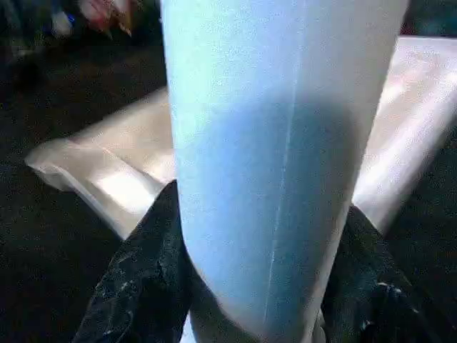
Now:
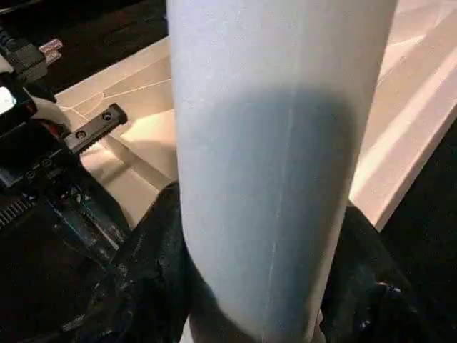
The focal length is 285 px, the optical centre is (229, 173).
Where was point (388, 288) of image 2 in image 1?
on the gripper
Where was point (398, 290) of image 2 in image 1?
on the gripper
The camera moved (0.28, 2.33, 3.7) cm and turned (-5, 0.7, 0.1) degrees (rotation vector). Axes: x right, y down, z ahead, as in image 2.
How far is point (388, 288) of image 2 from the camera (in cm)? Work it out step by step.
Same point in image 1: it moves with the camera, so can't triangulate
Depth by eye ≈ 6.0 cm
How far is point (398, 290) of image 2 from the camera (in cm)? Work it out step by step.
Same point in image 1: it moves with the camera, so can't triangulate
Depth by eye ≈ 5.9 cm
